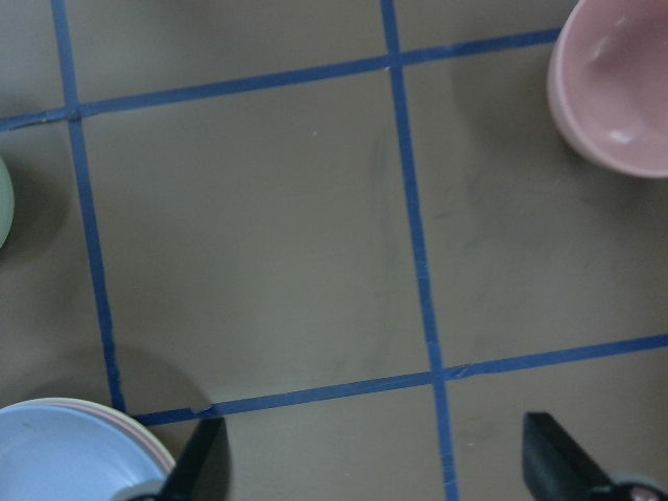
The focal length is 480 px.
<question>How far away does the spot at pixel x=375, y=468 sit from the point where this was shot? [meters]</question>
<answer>0.372 m.</answer>
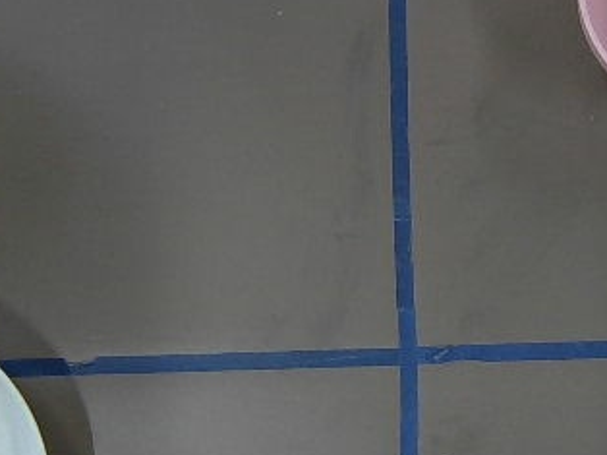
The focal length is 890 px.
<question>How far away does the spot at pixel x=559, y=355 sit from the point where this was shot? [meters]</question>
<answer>0.491 m.</answer>
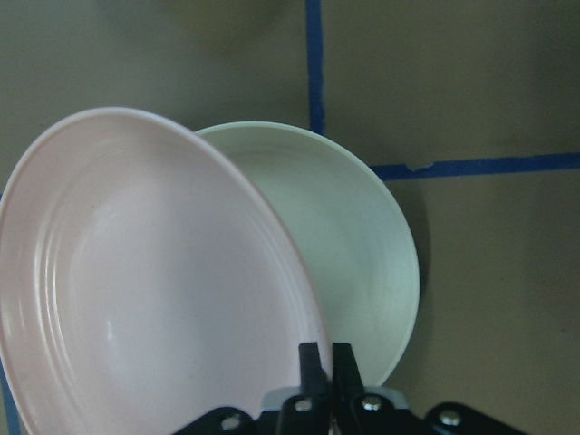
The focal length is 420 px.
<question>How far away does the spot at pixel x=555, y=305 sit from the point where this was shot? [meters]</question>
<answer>0.263 m.</answer>
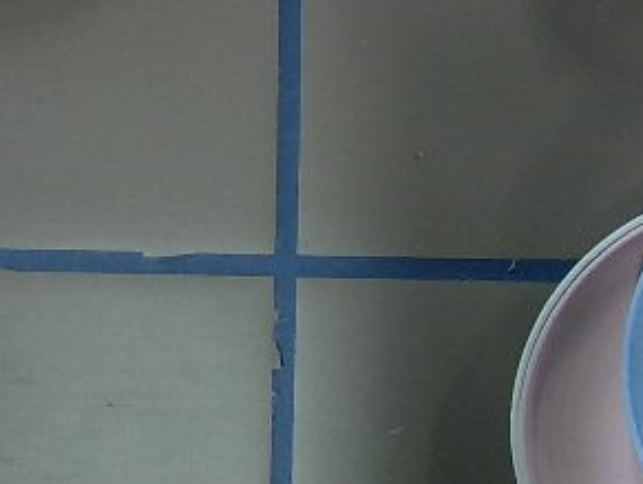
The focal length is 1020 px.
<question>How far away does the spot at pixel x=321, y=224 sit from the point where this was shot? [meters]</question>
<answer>0.465 m.</answer>
